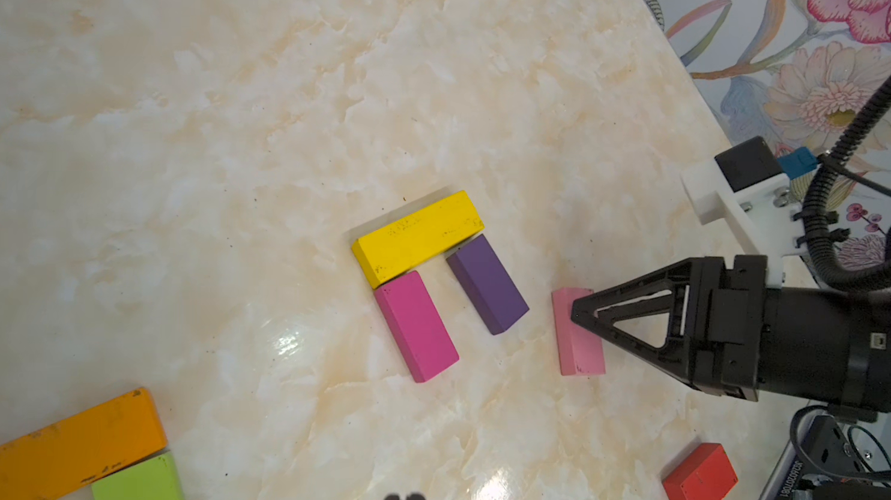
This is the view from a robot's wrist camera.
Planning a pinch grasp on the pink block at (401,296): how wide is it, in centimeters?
My estimate is 3.1 centimeters.

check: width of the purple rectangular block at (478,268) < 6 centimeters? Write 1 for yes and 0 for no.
1

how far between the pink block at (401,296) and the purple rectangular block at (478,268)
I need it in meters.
roughly 0.060 meters

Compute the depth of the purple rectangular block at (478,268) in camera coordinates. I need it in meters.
Around 0.271 meters.

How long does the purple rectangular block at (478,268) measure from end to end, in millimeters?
around 59 millimeters

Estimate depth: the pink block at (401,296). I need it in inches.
It's 9.6 inches away.

